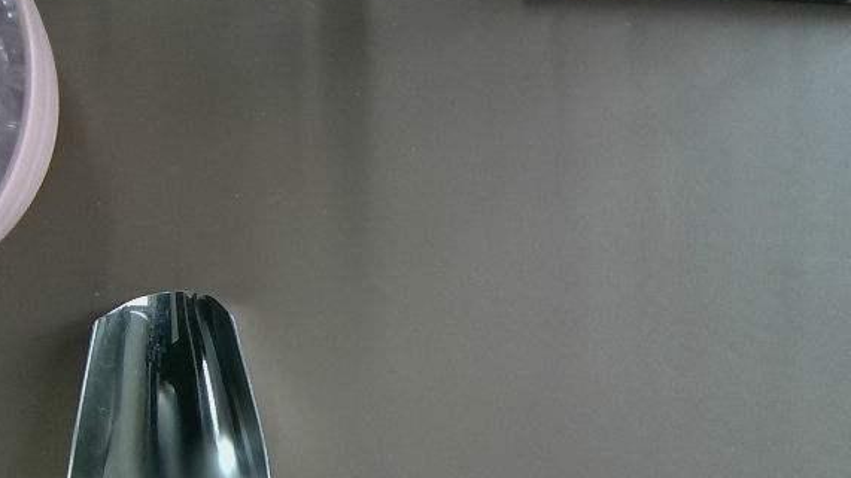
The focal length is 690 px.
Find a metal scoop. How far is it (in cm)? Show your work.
Location: (169, 444)
Edges: (67, 468), (269, 468)
Size in pixels = 269 - 67 = 202 px
Physical size ≈ 9.7 cm
Depth = focal length × physical size / size in pixels = 690 × 9.7 / 202 = 33.1 cm
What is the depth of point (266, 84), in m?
0.363
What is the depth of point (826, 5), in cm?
37.2
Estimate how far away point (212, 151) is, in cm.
36.3
